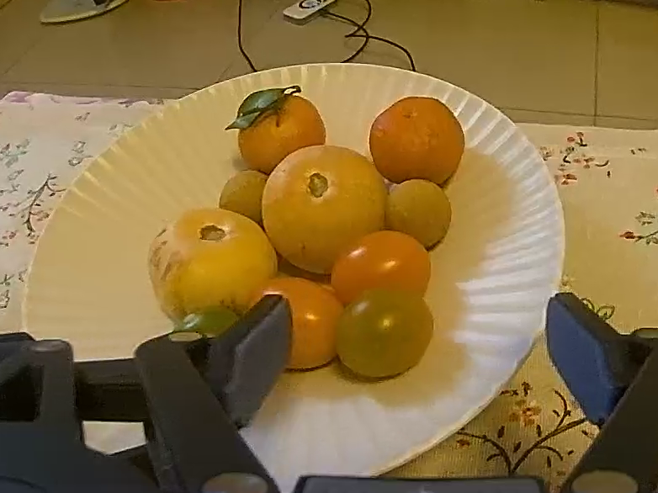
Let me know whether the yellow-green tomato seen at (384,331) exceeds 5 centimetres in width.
no
